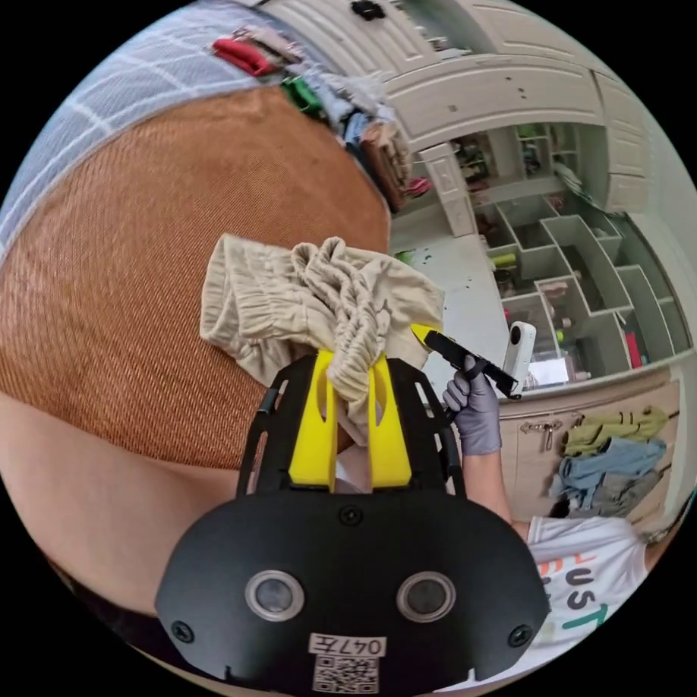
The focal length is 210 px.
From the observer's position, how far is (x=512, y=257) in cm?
153.9

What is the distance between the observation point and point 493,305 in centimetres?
143.4

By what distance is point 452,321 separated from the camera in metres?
1.595

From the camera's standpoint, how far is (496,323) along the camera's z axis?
137.6 centimetres

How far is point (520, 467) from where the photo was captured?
99.3 cm

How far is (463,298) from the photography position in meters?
1.603

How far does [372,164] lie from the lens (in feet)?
2.322

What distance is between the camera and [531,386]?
3.606ft

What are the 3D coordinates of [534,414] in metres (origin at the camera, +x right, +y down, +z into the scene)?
(1.239, 0.441, 1.054)

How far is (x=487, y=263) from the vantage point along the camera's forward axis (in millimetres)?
1573

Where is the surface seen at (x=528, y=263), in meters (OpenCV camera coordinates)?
(1.701, -0.815, 1.492)

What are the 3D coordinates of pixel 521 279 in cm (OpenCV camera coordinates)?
(172.0, -69.9, 165.0)
